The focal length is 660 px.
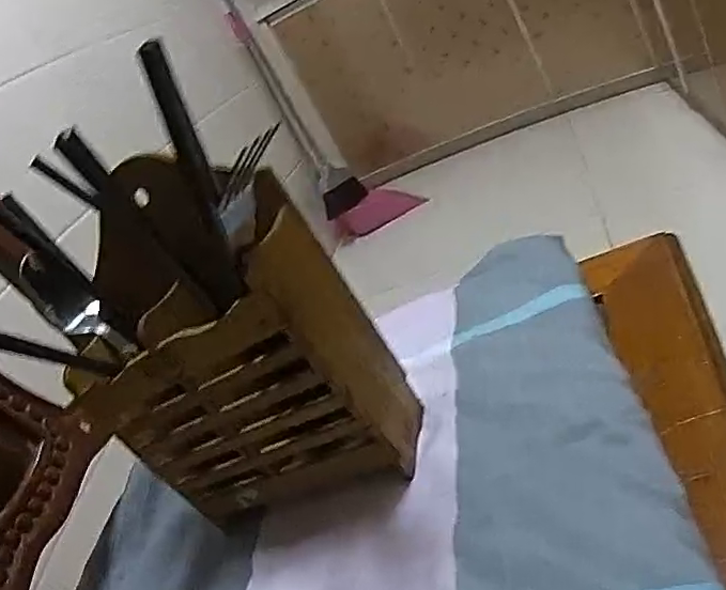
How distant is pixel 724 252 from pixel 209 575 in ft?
3.460

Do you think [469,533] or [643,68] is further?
[643,68]

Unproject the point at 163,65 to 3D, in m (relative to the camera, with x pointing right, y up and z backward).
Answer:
(-0.070, 0.080, -0.210)

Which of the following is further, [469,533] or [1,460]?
[1,460]

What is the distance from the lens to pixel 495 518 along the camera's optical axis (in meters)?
0.263

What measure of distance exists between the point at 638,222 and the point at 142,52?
1281 millimetres

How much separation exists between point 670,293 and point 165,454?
29.7 cm

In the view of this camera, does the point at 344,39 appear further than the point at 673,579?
Yes

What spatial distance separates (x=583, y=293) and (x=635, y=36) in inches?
77.79

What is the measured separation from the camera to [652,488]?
225 millimetres

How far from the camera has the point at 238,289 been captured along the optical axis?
285 mm

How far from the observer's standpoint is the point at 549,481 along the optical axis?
10.32 inches

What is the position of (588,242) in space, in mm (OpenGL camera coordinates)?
(470, 122, -1337)

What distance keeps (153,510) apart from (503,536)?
0.955ft

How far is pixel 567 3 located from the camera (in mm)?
1951

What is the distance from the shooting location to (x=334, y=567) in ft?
0.987

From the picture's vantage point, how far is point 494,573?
23.9 centimetres

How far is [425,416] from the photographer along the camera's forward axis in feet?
1.167

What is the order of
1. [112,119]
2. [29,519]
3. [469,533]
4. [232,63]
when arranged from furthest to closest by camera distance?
1. [232,63]
2. [112,119]
3. [29,519]
4. [469,533]

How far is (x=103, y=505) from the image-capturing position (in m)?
0.474

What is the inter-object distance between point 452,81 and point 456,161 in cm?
28.5

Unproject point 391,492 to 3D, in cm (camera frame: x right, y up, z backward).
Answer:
(1.3, -9.9, -32.3)

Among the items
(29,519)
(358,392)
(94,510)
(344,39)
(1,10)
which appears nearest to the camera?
(358,392)
